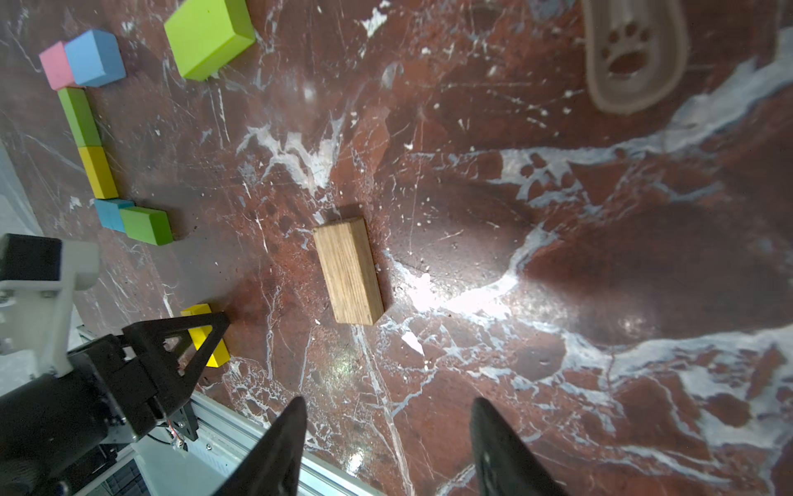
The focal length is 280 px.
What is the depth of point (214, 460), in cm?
40.0
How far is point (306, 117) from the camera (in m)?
0.16
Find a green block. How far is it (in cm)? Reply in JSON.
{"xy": [79, 116], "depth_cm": 27.8}
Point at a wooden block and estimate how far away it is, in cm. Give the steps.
Pixel: (347, 271)
Edge pixels: (337, 222), (360, 323)
Apparent size = √((360 - 337)² + (323 - 222)²) = 104 px
True size ≈ 6.0 cm
Depth = focal length × true size / apparent size = 280 × 6.0 / 104 = 16.2 cm
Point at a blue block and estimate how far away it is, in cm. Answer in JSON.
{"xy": [93, 58], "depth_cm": 22.6}
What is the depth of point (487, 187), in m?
0.13
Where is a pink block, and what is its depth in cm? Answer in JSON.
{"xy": [56, 65], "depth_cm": 25.8}
